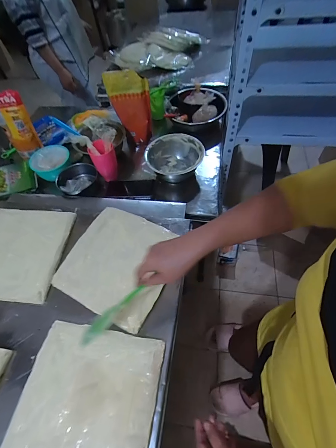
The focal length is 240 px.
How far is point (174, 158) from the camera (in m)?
0.789
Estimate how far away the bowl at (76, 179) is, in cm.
84.3
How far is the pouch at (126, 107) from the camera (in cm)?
88.7
